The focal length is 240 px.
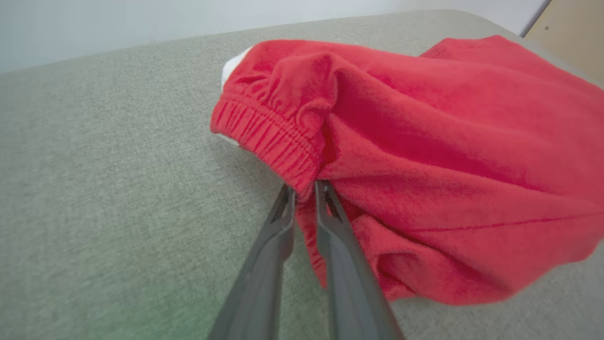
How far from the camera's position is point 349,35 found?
264 mm

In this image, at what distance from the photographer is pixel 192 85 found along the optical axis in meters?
0.165

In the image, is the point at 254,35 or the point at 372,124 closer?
the point at 372,124

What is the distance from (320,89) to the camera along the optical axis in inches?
3.65

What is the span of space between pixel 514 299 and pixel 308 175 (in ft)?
0.370

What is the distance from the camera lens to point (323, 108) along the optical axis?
92 mm

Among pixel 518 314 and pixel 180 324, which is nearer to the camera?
pixel 180 324

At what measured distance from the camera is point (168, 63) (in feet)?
0.606

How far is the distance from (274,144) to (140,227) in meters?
0.065

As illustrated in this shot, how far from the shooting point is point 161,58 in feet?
0.618

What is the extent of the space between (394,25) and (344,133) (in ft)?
0.982

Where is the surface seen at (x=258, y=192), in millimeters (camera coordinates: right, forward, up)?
(-21, 116, -11)

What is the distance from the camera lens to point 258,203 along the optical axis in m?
0.113

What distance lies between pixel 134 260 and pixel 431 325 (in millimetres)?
119

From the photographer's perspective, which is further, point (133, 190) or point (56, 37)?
point (56, 37)

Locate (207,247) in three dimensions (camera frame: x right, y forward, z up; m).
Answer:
(-0.038, 0.098, -0.031)

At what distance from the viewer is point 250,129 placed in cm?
9.4

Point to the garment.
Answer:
[430, 141]
